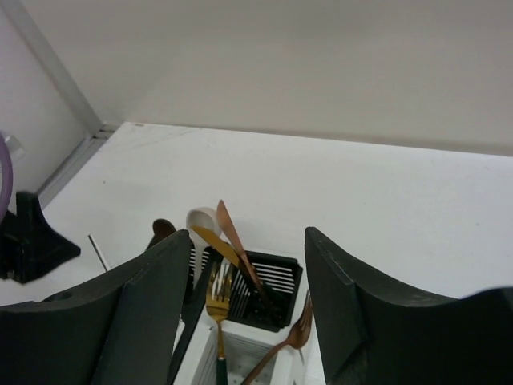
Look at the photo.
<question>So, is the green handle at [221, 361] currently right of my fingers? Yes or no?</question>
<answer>no</answer>
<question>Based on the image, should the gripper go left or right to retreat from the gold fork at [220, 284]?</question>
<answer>right</answer>
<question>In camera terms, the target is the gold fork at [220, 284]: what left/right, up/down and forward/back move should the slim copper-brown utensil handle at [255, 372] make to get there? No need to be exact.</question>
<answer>left by 4 centimeters, then up by 8 centimeters, then forward by 3 centimeters</answer>
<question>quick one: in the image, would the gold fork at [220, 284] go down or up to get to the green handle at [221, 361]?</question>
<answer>down</answer>
